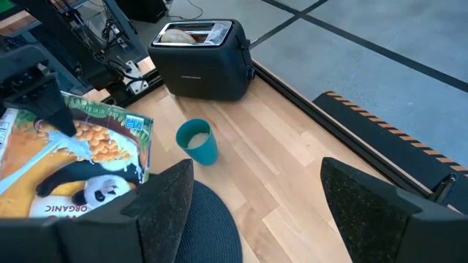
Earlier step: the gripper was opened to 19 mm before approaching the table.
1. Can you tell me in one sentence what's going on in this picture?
A robot arm holds a colourful food package with a panda on it over a wooden table, where a black toaster, a green cup and a round dark mat are also visible.
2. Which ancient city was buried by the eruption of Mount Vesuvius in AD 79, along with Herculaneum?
Pompeii
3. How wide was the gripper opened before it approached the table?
19 mm
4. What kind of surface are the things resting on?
A light wooden tabletop
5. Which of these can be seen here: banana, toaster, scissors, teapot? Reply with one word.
Toaster
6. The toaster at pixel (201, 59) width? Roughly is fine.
0.25 meters
